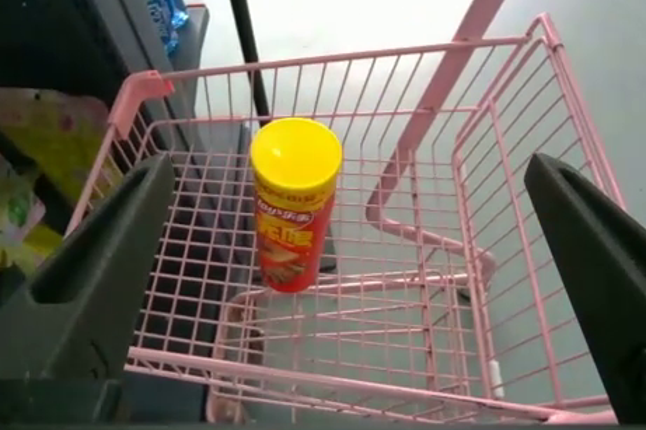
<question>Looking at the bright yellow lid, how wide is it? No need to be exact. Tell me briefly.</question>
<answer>Just about 0.07 meters.</answer>
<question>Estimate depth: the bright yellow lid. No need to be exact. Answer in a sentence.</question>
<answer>The depth is 0.34 meters.</answer>
